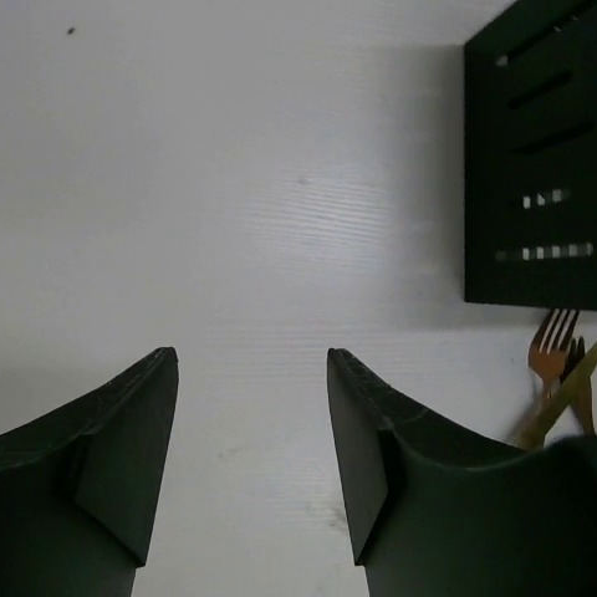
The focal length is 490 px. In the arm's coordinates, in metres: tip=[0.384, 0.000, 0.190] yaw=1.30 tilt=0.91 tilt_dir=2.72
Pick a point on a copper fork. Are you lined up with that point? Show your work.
Copper fork: pixel (547, 353)
Going straight down, the gripper lands at: (211, 331)
Gap right in the picture ≈ 0.253 m
Gap up in the picture ≈ -0.021 m
Picture right, in the arm's axes = (cos(yaw), sin(yaw)) = (cos(1.30), sin(1.30)) = (0.267, 0.964)
Picture up, in the arm's axes = (-sin(yaw), cos(yaw)) = (-0.964, 0.267)
Move = gap right × picture right + gap up × picture up = 0.253 × (0.267, 0.964) + (-0.021) × (-0.964, 0.267) = (0.088, 0.238) m
New position = tip + move = (0.384, 0.000) + (0.088, 0.238) = (0.472, 0.238) m
Length of the move = √(0.088² + 0.238²) = 0.254 m
Lined up (within 0.02 m)? 0.254 ≥ 0.02, so no
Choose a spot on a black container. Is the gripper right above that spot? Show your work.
Black container: pixel (565, 74)
Going straight down, the gripper lands at: (211, 331)
Gap right in the picture ≈ 0.183 m
Gap up in the picture ≈ 0.139 m
Picture right, in the arm's axes = (cos(yaw), sin(yaw)) = (cos(1.30), sin(1.30)) = (0.267, 0.964)
Picture up, in the arm's axes = (-sin(yaw), cos(yaw)) = (-0.964, 0.267)
Move = gap right × picture right + gap up × picture up = 0.183 × (0.267, 0.964) + 0.139 × (-0.964, 0.267) = (-0.085, 0.214) m
New position = tip + move = (0.384, 0.000) + (-0.085, 0.214) = (0.299, 0.214) m
Length of the move = √((-0.085)² + 0.214²) = 0.230 m
Lined up (within 0.02 m)? 0.230 ≥ 0.02, so no
